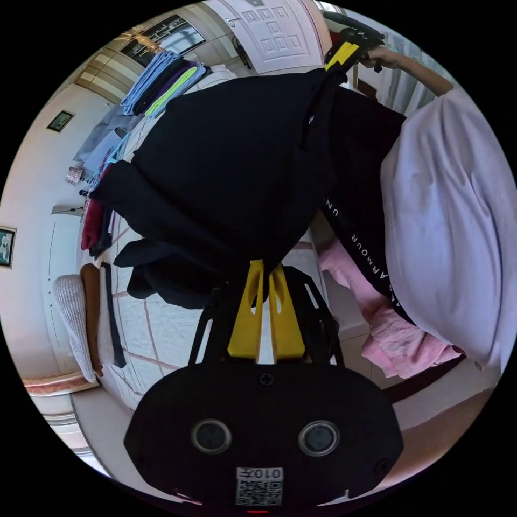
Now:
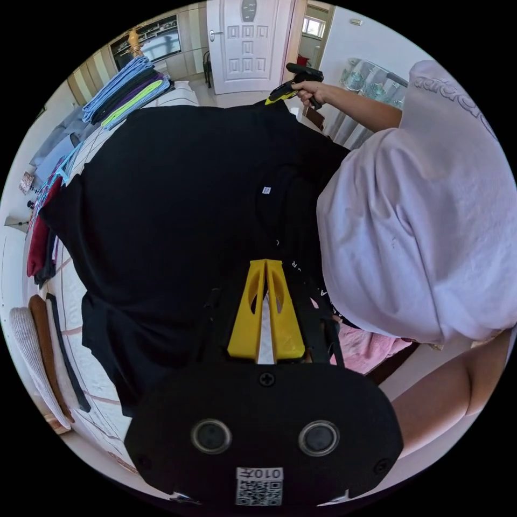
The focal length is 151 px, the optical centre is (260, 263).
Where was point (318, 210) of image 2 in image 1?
[381, 177]
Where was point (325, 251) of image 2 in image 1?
[390, 224]
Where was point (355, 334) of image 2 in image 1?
[408, 331]
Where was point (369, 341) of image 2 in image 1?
[421, 342]
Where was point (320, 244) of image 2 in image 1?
[385, 216]
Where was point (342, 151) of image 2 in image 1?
[401, 118]
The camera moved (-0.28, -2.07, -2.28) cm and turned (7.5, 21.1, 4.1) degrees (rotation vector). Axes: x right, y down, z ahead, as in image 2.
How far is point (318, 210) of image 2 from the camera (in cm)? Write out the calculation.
Same point in image 1: (381, 177)
Lens distortion: too large to triangulate
Depth ~ 28.3 cm
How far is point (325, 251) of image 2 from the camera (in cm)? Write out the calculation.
Same point in image 1: (390, 224)
Lens distortion: too large to triangulate
Depth ~ 26.0 cm
